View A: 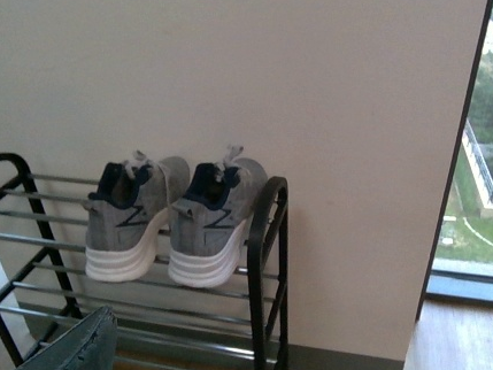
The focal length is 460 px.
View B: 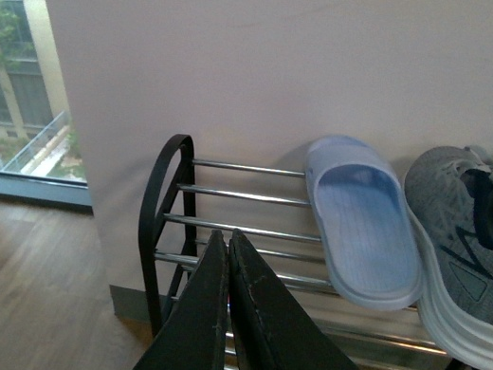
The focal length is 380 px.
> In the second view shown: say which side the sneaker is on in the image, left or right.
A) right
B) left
A
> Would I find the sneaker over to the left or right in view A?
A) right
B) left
B
